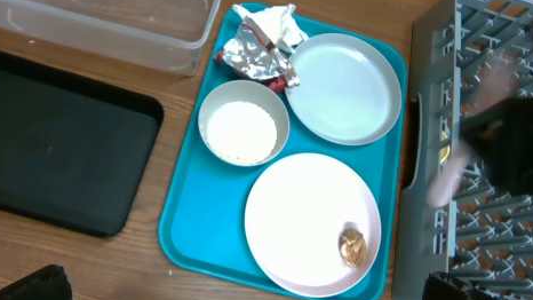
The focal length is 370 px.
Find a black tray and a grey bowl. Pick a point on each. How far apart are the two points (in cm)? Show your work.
Black tray: at (29, 142), depth ~ 47.8 cm
Grey bowl: at (237, 91), depth ~ 51.4 cm
Difference in the image plane ~ 27.8 cm
Depth difference = 51.4 - 47.8 = 3.6 cm
Straight-line distance = sqrt(difference in the image plane**2 + depth difference**2) = sqrt(27.8**2 + 3.6**2) = 28.0 cm
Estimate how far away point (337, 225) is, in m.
0.506
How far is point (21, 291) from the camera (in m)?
0.076
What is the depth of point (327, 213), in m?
0.509
